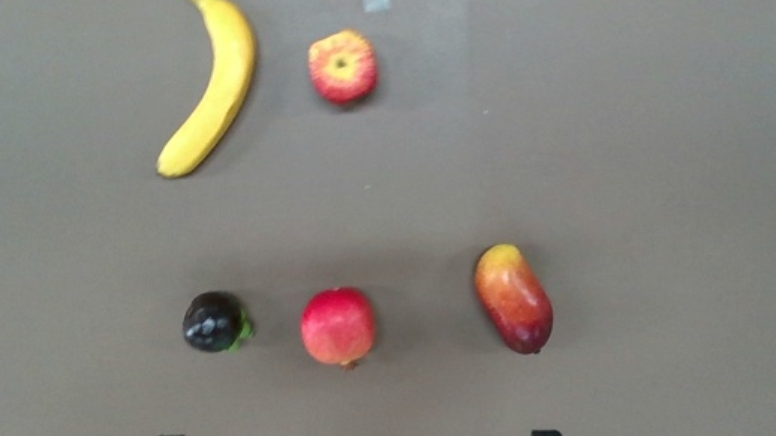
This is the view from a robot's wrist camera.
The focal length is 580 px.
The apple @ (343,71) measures 6.3 centimeters across.
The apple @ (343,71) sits 53.5 centimeters from the camera.
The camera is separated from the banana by 57.1 centimeters.
